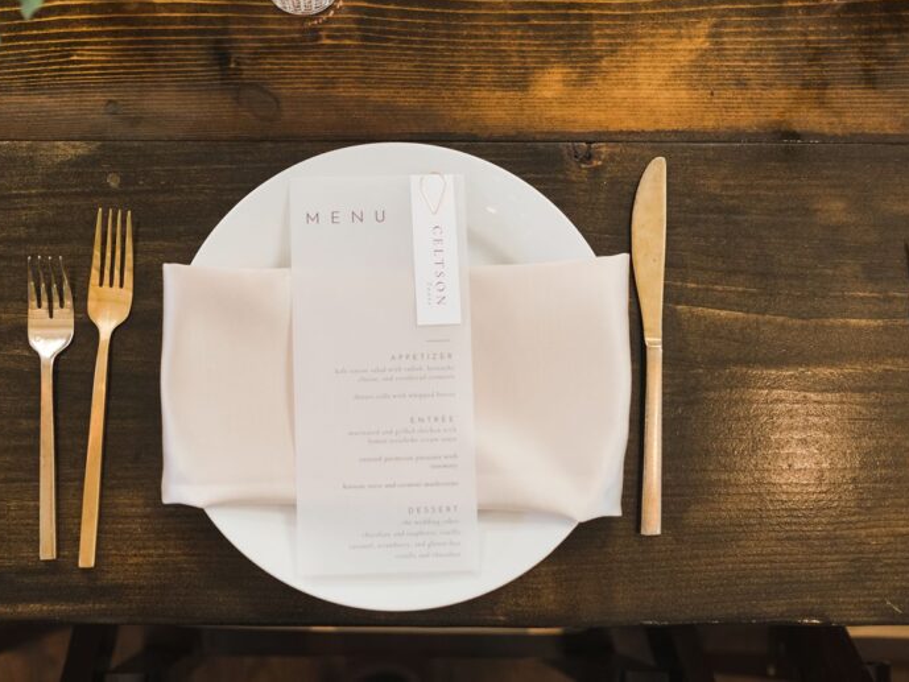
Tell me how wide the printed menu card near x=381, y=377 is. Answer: roughly 0.101m
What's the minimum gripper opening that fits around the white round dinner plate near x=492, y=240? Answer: Roughly 0.271m.
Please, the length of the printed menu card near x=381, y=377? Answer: close to 0.227m
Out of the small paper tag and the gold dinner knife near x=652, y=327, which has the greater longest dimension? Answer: The gold dinner knife is the bigger object.
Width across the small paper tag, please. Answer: Around 0.027m across.
